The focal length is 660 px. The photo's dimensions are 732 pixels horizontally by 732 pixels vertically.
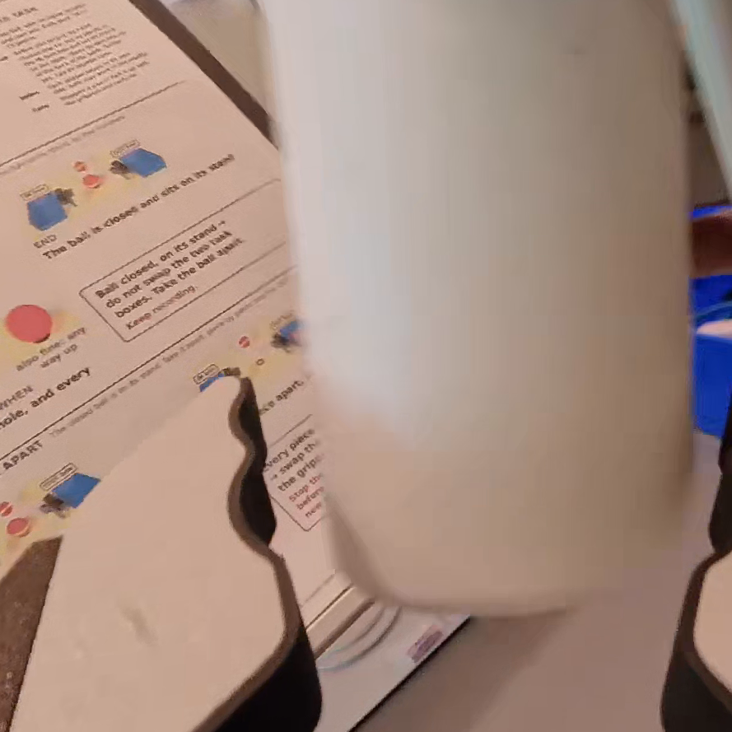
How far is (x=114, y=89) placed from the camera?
16.77 inches

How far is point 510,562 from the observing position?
0.312ft

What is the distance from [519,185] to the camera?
3.47 inches

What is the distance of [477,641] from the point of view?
39.6 centimetres

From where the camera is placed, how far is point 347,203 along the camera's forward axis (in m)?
0.096

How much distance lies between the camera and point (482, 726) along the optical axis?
342 mm

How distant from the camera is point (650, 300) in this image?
0.093m
